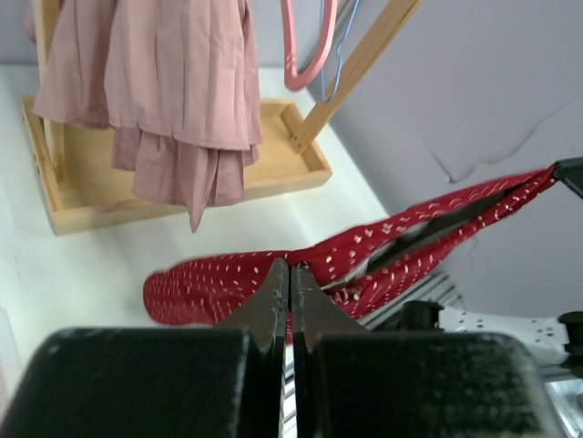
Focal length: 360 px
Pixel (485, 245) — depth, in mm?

855

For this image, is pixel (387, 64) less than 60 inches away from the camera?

Yes.

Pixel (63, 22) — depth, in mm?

329

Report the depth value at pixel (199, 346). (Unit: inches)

1.3

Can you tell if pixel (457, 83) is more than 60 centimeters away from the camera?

Yes.

